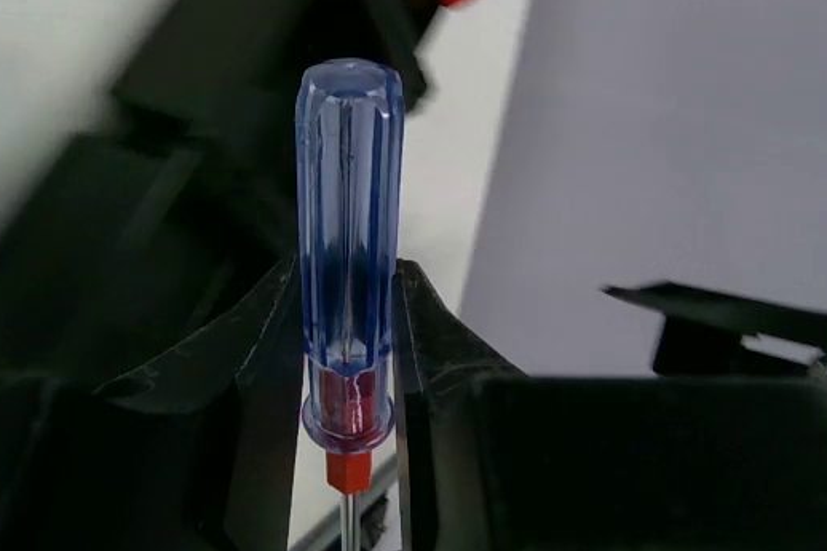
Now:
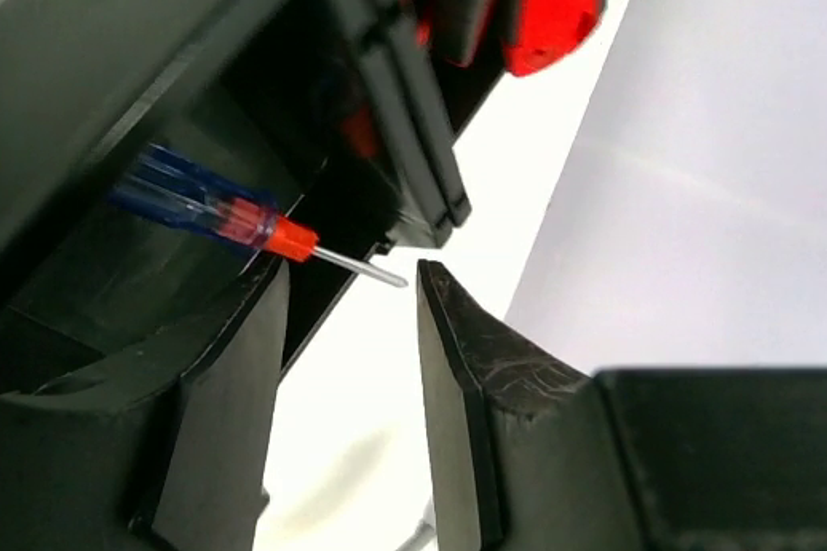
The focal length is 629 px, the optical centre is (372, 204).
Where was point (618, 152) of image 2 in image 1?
[552, 78]
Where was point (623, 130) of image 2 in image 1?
[553, 60]
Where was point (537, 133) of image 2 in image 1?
[481, 64]
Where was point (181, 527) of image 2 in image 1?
on the gripper
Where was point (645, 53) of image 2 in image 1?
out of view
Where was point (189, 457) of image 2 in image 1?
on the gripper
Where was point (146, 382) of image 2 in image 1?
on the gripper
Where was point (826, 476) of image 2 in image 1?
on the gripper
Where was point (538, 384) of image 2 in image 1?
on the gripper
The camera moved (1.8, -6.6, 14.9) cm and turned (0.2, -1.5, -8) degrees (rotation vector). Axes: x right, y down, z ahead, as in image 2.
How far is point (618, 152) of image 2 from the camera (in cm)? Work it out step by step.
Match in image 1: (552, 78)
Lens distortion: small
Without the rotation = (552, 78) rotated by (-0.2, 1.5, 8) degrees = (586, 107)
Shift in y = 107 - 152 = -45 px
Pixels from centre = 107 - 204 = -97 px
Depth = (focal length · move down - pixels from centre · move ahead) / shift = (629 · (-6.6) - (-97) · 14.9) / (-45) = (-4151.4 - (-1445.3)) / (-45) = -2706.1 / (-45) = 60.1 cm
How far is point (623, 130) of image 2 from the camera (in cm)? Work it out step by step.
Match in image 1: (553, 60)
Lens distortion: small
Without the rotation = (553, 60) rotated by (-0.2, 1.5, 8) degrees = (589, 89)
Shift in y = 89 - 130 = -41 px
Pixels from centre = 89 - 204 = -115 px
Depth = (focal length · move down - pixels from centre · move ahead) / shift = (629 · (-6.6) - (-115) · 14.9) / (-41) = (-4151.4 - (-1713.5)) / (-41) = -2437.9 / (-41) = 59.5 cm
